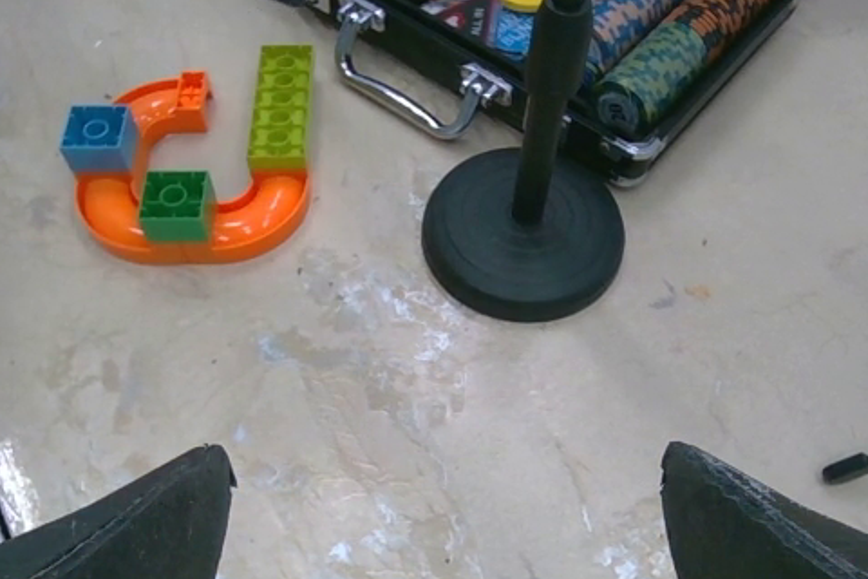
Q: With the gripper opened to 90 mm, will the green toy brick near (178, 207) fit between the fingers?
A: No B: Yes
A: B
Q: How much distance separates the camera from the green toy brick near (178, 207)?
A: 89 mm B: 187 mm C: 392 mm D: 820 mm
A: C
